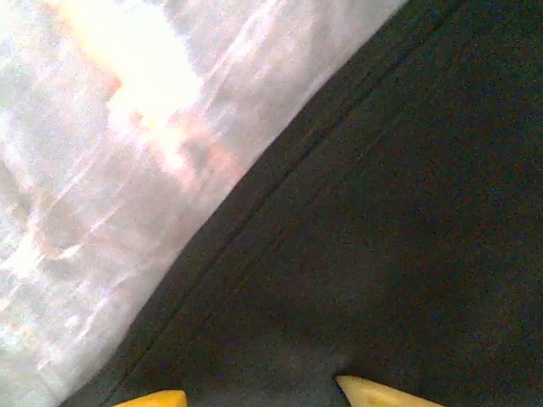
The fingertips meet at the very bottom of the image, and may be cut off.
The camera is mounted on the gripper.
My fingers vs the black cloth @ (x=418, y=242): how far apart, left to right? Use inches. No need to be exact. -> Estimate: 1 inch to the right.
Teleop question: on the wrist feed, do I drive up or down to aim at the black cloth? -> Up in the wrist-cam view.
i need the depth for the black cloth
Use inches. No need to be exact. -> Around 3 inches.
